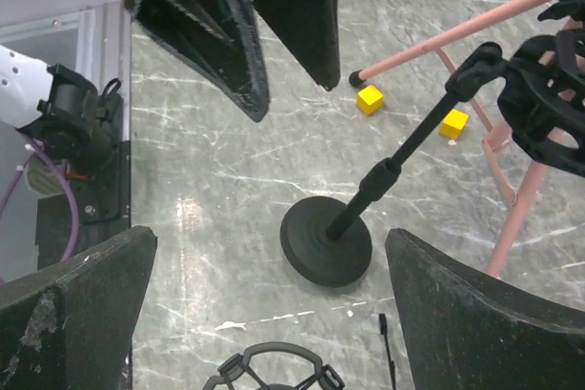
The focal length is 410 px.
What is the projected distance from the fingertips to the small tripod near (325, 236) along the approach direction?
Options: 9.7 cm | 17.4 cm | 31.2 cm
17.4 cm
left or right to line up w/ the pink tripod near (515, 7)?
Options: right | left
right
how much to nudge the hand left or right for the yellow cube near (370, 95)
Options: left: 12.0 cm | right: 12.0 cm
right: 12.0 cm
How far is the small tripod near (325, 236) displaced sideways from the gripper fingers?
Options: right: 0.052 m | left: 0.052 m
right: 0.052 m
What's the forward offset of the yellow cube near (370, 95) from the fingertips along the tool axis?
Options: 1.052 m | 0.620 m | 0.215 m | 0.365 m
0.365 m
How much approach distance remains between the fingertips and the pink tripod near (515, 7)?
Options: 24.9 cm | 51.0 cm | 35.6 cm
24.9 cm
